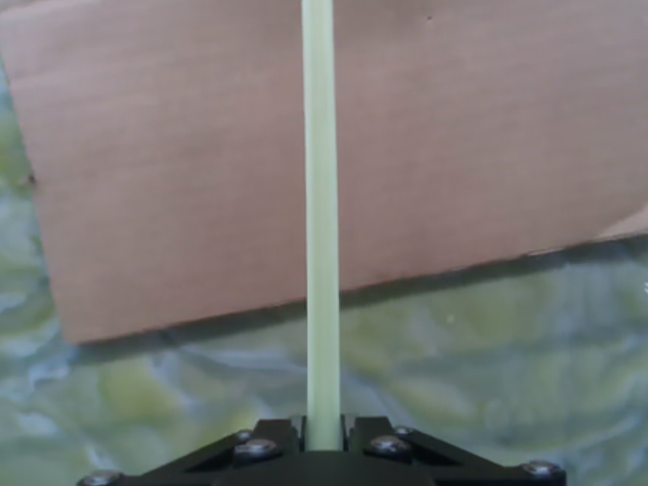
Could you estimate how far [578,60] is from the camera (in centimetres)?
28.5

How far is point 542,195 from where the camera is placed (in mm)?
291

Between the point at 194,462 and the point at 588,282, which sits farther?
the point at 588,282

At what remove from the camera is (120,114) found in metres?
0.293

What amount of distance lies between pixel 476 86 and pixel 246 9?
0.102 meters

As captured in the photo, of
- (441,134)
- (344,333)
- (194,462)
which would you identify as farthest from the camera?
(344,333)

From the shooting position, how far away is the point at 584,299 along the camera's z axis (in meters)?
0.308

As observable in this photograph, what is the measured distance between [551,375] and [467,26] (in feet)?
0.530

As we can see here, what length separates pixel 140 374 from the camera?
0.318 meters

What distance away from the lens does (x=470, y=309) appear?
31.0 cm

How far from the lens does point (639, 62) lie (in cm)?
28.4

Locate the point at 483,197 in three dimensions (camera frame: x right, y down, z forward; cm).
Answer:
(6.9, -2.0, 29.2)

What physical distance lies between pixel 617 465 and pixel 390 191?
169 millimetres

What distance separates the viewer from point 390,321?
0.311m

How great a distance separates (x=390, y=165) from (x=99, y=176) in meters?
0.126

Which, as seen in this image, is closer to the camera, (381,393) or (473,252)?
(473,252)

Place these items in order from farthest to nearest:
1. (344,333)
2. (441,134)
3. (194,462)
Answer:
(344,333)
(441,134)
(194,462)

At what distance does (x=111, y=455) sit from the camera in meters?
0.323

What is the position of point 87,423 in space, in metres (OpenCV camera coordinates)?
(-0.111, 0.085, 0.321)

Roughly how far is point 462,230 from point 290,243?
0.248ft

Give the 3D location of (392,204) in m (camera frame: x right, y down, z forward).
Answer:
(0.030, -0.017, 0.294)

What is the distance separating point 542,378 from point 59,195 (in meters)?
0.232
